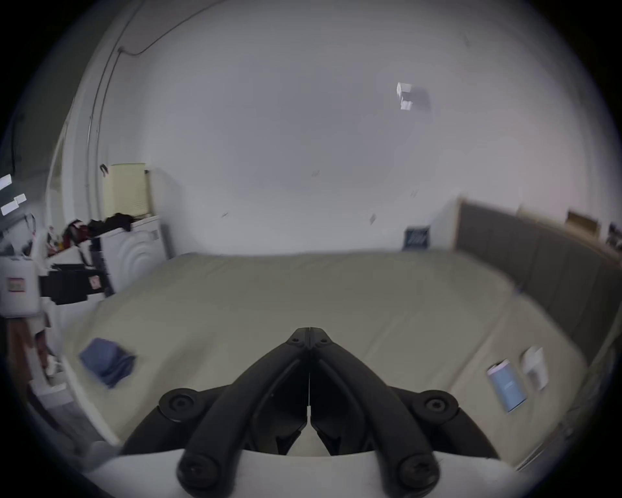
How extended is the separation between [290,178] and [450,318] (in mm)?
1045

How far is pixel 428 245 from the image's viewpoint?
3.527 feet

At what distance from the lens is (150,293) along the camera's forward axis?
0.65 m

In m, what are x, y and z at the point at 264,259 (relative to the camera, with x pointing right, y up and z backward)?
(-0.269, -0.056, -1.045)

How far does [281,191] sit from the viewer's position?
1.08 meters

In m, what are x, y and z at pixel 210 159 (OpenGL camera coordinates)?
(-0.697, 0.626, -1.054)

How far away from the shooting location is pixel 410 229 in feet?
3.49

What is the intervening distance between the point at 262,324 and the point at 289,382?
1.629 ft

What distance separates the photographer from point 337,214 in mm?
1088

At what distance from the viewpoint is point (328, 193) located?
41.55 inches

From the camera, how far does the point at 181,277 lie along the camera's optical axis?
820 millimetres

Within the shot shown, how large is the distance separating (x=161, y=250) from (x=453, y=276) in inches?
73.47

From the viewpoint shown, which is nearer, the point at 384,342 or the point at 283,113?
the point at 384,342

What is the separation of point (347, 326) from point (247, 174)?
3.395 feet

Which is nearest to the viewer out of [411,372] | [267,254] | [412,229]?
[411,372]

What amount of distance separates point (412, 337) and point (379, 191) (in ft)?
2.79

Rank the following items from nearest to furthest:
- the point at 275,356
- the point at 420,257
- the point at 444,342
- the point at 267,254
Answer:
the point at 275,356
the point at 444,342
the point at 420,257
the point at 267,254

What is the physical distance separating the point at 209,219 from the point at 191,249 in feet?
1.06

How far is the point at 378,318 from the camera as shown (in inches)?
19.74

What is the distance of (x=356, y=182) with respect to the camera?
39.97 inches

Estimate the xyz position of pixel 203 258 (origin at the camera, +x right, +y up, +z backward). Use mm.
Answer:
(-723, -61, -1108)

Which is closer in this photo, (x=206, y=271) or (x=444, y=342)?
(x=444, y=342)

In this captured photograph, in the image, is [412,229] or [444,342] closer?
[444,342]
